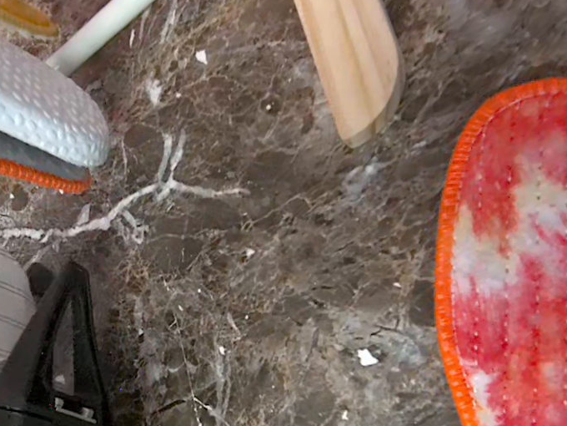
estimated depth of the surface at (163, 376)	27.3 centimeters
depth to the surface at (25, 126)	22.3 centimeters
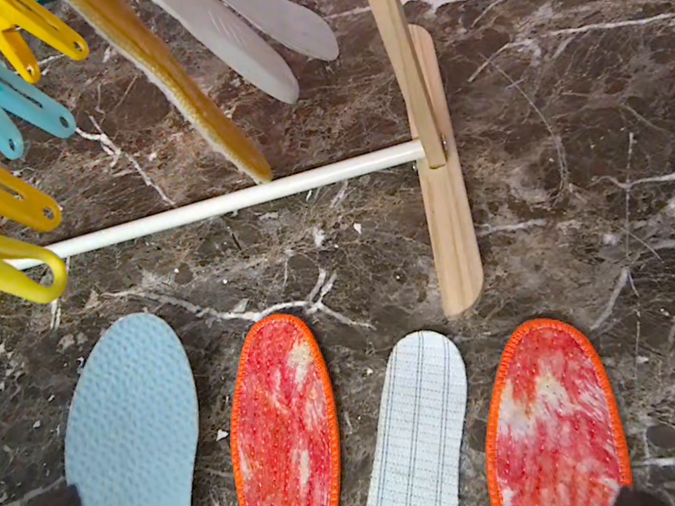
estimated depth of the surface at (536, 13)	43.5 centimeters
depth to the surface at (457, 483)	35.5 centimeters
